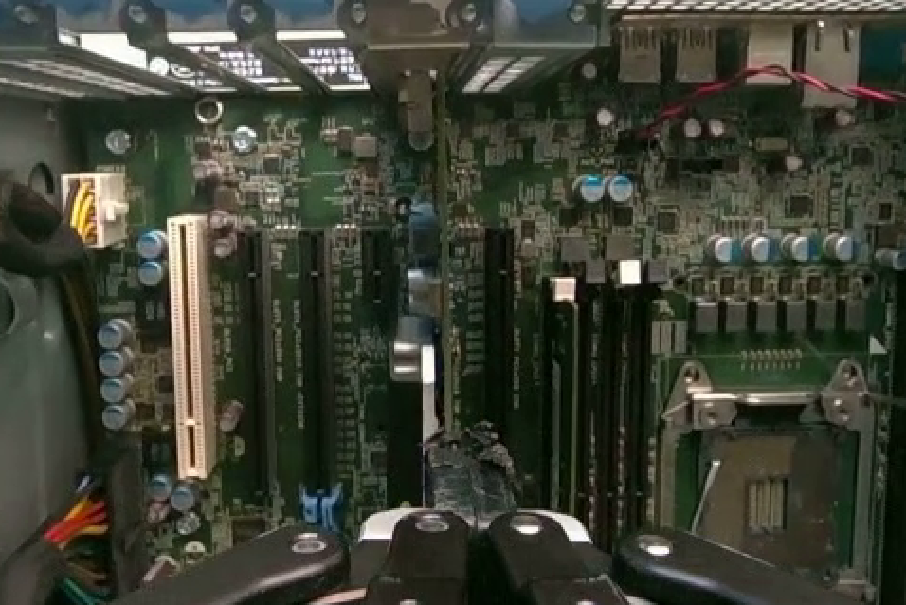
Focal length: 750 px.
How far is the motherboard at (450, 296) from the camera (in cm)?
25.8
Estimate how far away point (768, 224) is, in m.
0.25
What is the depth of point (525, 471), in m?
0.26
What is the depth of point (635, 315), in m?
0.25
